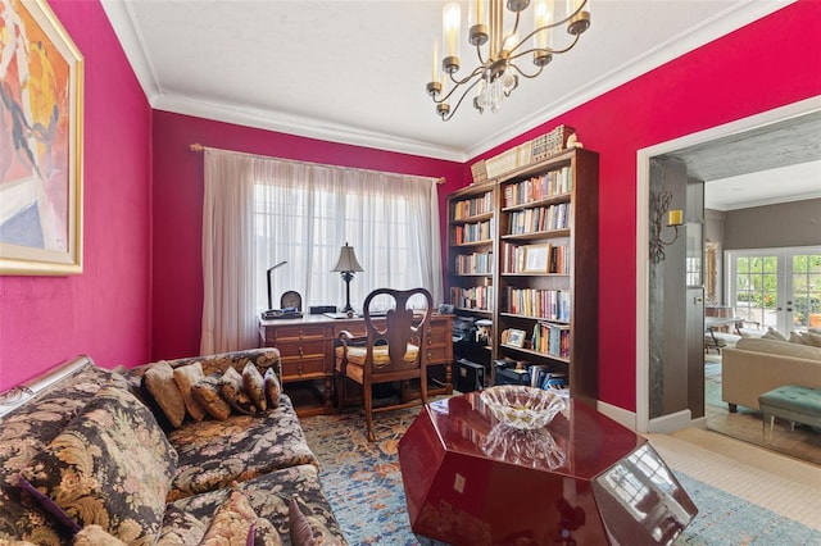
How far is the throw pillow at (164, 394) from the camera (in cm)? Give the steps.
Edges: (154, 362), (176, 427)
True span ≈ 32.3 cm
Span in pixels = sqrt((176 - 154)^2 + (427 - 362)^2) = 69 px
Focal length ≈ 350 px
Depth = focal length * true span / span in pixels = 350 * 32.3 / 69 = 163.8 cm
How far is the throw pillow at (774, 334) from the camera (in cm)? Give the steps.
Edges: (761, 336), (788, 340)
True span ≈ 25.4 cm
Span in pixels = sqrt((788 - 761)^2 + (340 - 336)^2) = 27 px
Depth = focal length * true span / span in pixels = 350 * 25.4 / 27 = 329.3 cm
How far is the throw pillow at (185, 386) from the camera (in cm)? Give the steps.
Edges: (185, 365), (203, 418)
True span ≈ 28.0 cm
Span in pixels = sqrt((203 - 185)^2 + (418 - 365)^2) = 56 px
Depth = focal length * true span / span in pixels = 350 * 28.0 / 56 = 175.0 cm
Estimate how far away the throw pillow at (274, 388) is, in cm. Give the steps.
Edges: (269, 368), (276, 408)
True span ≈ 22.7 cm
Span in pixels = sqrt((276 - 269)^2 + (408 - 368)^2) = 41 px
Depth = focal length * true span / span in pixels = 350 * 22.7 / 41 = 193.8 cm
